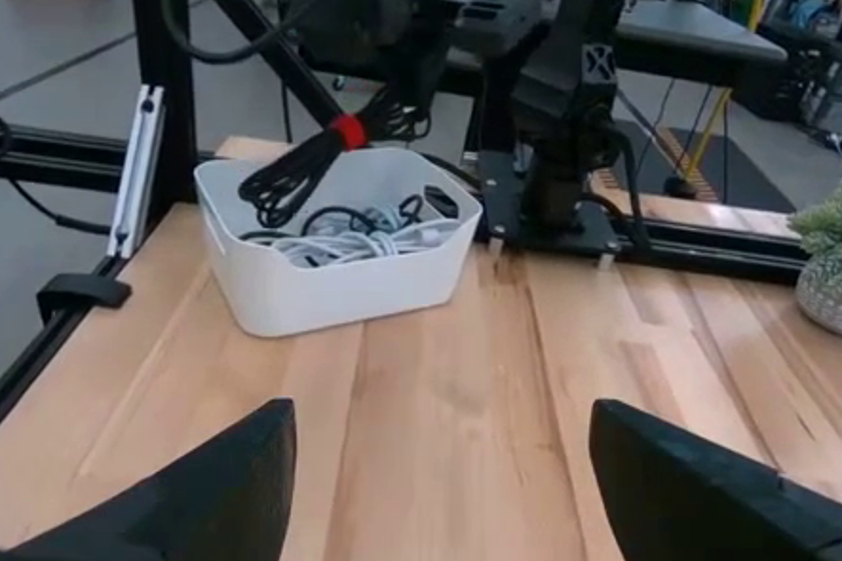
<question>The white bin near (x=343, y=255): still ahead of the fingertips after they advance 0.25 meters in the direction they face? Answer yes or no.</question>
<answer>yes</answer>
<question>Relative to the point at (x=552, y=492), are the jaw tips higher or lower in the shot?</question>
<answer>higher</answer>
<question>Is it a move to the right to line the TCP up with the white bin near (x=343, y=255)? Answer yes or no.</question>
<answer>no</answer>
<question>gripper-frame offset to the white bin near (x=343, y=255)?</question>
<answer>0.047 meters to the left, 0.060 meters down, 0.333 meters forward</answer>
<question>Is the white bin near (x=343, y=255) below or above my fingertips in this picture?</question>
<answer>above</answer>
